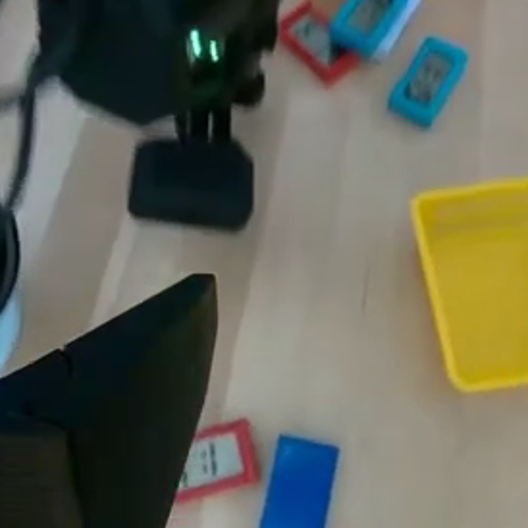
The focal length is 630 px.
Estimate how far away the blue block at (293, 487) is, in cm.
34.5
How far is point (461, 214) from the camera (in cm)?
39.1
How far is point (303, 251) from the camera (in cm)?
41.0
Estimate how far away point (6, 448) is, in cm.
4.9
